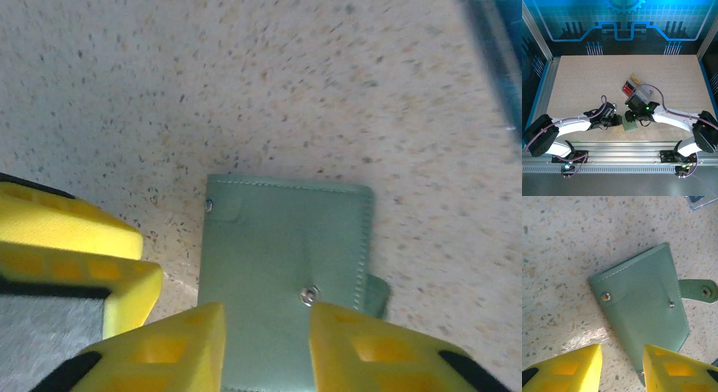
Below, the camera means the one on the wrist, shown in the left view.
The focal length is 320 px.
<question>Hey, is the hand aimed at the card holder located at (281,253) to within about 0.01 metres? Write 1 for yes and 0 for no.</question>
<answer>0</answer>
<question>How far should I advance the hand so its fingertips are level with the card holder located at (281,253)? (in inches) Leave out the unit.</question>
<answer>2.4</answer>
